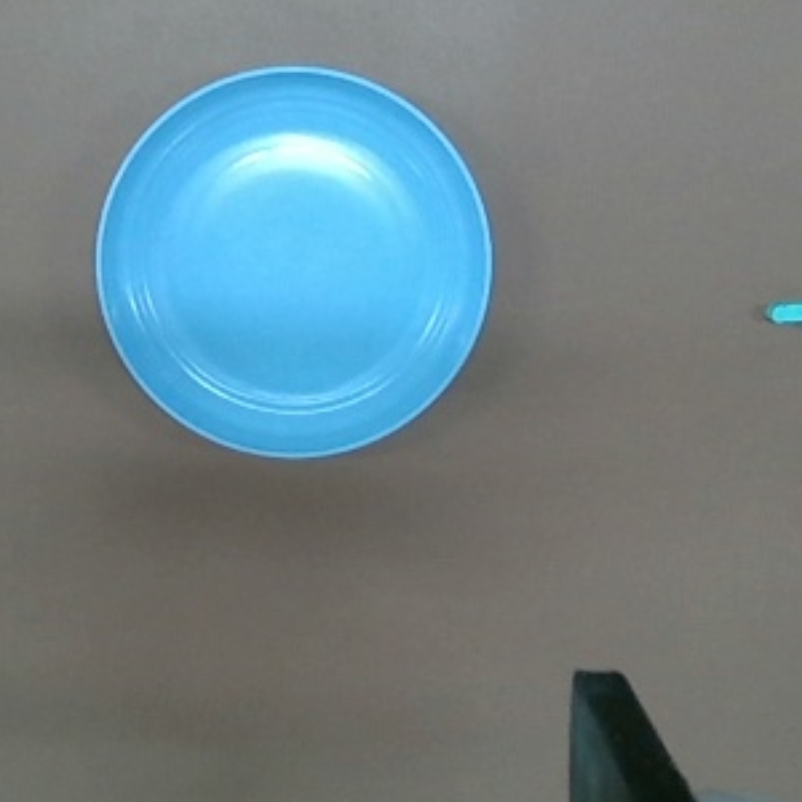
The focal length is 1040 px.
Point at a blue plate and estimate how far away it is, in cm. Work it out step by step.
Position in the image: (292, 257)
Opposite edges: (97, 261), (490, 261)
Apparent span = 490 - 97 = 393 px
Real span ~ 19.7 cm
Distance = focal length * real span / apparent span = 1040 * 19.7 / 393 = 52.1 cm
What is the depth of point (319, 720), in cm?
58.7
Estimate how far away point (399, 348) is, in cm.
54.1
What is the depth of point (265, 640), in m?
0.577
